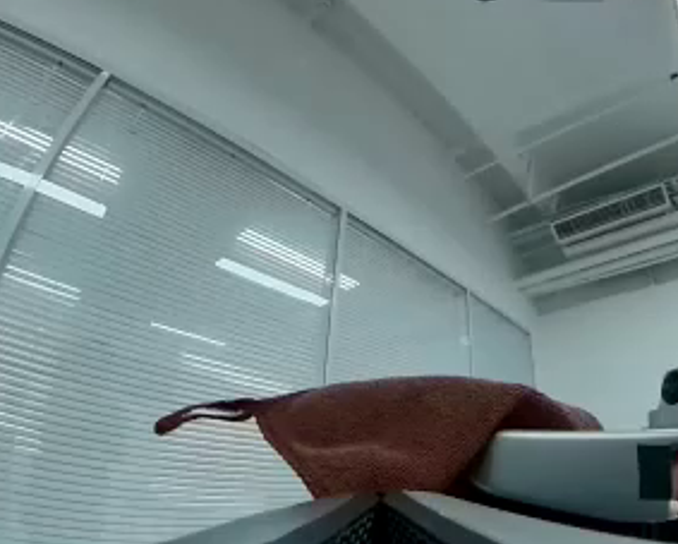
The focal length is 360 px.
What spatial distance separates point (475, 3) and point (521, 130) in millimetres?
960

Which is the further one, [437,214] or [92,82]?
[437,214]

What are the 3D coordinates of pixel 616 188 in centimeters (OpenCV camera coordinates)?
(233.0, -79.5, 255.5)

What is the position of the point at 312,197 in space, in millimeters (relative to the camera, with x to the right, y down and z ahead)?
(-117, -325, 1594)

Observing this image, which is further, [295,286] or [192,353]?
[295,286]

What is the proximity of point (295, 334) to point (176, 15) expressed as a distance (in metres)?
1.445

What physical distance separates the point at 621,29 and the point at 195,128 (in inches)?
91.05

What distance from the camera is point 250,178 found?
1434 millimetres

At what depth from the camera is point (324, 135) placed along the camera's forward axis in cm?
177.4

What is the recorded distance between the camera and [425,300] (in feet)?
6.204

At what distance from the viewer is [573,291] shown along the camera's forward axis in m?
2.984

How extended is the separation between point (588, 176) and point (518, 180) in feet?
1.881

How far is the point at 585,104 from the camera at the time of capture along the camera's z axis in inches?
79.34

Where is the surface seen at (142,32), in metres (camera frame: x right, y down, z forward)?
(-0.778, -0.942, 1.250)

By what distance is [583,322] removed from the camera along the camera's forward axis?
275.3cm

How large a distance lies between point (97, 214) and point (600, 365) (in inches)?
131.09

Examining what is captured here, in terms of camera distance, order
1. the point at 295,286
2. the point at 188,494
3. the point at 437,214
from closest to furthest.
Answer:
1. the point at 188,494
2. the point at 295,286
3. the point at 437,214

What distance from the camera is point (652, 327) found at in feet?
7.545

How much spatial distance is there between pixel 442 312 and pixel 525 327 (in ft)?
4.335

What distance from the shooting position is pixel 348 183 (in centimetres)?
177.5

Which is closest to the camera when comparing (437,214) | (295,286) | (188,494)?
(188,494)

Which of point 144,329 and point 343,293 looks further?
point 343,293

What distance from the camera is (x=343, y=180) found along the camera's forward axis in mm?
1760
